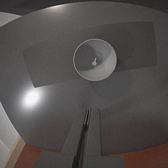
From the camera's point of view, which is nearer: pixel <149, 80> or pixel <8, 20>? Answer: Pixel <149, 80>.
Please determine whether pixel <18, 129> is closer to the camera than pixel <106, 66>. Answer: No.
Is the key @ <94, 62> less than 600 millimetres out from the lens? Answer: Yes.
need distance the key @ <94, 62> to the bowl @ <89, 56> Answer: 34 millimetres.
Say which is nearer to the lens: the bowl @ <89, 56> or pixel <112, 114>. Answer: The bowl @ <89, 56>.
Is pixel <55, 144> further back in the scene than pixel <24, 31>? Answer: Yes.
